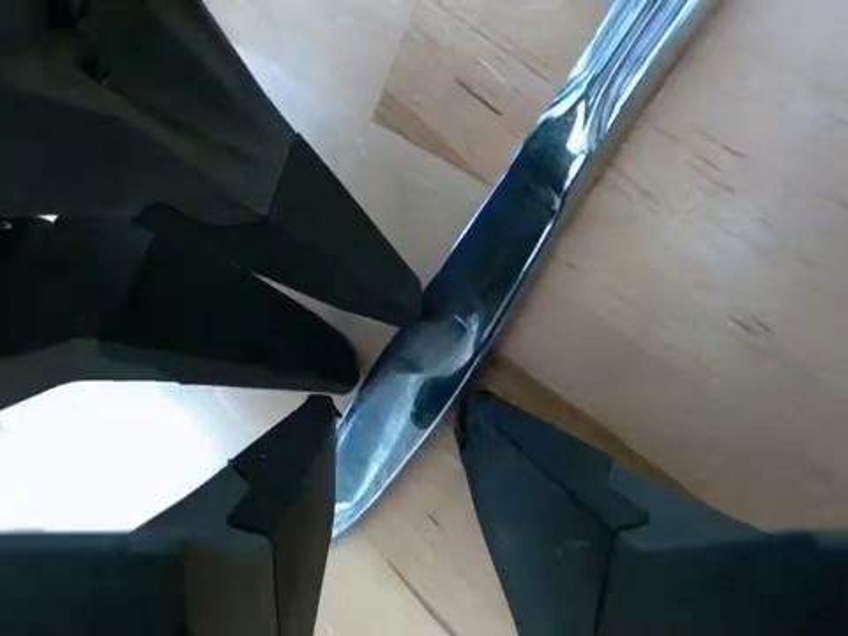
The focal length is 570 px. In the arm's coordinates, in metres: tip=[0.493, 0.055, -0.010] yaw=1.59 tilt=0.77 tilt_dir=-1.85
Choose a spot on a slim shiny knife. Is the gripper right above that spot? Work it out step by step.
Slim shiny knife: pixel (426, 364)
Going straight down, the gripper lands at: (431, 415)
Gap right in the image ≈ -0.002 m
Gap up in the image ≈ 0.010 m
Image right, in the arm's axes = (cos(yaw), sin(yaw)) = (cos(1.59), sin(1.59)) = (-0.019, 1.000)
Image up, in the arm's axes = (-sin(yaw), cos(yaw)) = (-1.000, -0.019)
Move = gap right × image right + gap up × image up = -0.002 × (-0.019, 1.000) + 0.010 × (-1.000, -0.019) = (-0.010, -0.002) m
Target = tip + move = (0.493, 0.055) + (-0.010, -0.002) = (0.483, 0.053) m
Length of the move = √((-0.010)² + (-0.002)²) = 0.010 m
Lined up (within 0.02 m)? 0.010 < 0.02, so yes
